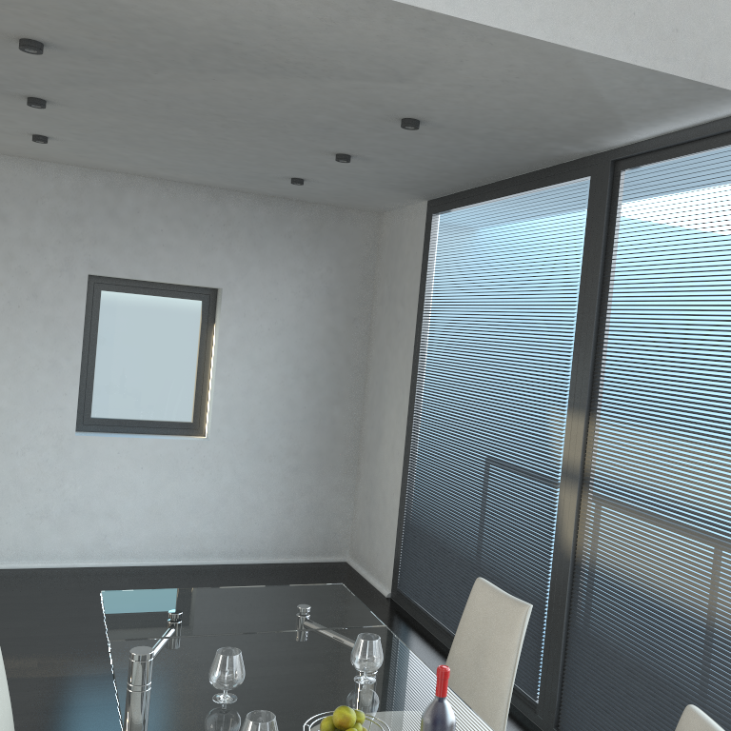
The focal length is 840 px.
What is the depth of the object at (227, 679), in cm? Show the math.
Opposite edges: (226, 646), (226, 705)
True size: about 16.0 cm
Size in pixels = 705 - 646 = 59 px
Depth = focal length * true size / size in pixels = 840 * 16.0 / 59 = 227.8 cm
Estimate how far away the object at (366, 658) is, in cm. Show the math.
Opposite edges: (366, 632), (366, 683)
True size: about 15.4 cm
Size in pixels = 683 - 632 = 51 px
Depth = focal length * true size / size in pixels = 840 * 15.4 / 51 = 253.6 cm
